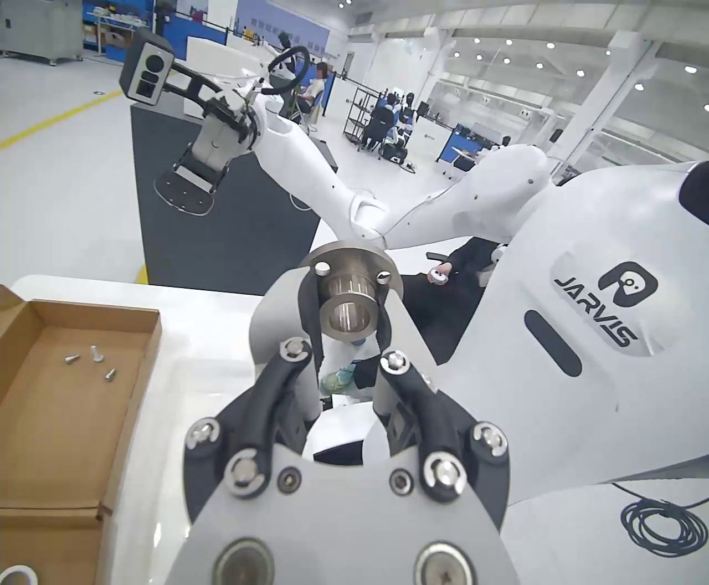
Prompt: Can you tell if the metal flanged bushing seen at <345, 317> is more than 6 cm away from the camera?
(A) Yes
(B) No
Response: A

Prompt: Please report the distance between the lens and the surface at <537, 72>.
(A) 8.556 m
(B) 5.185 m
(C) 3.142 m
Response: B

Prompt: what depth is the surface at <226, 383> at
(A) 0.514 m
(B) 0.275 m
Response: A

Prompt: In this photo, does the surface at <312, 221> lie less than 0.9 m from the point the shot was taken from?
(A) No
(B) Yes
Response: A

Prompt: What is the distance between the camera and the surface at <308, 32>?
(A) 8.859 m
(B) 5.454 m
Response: B

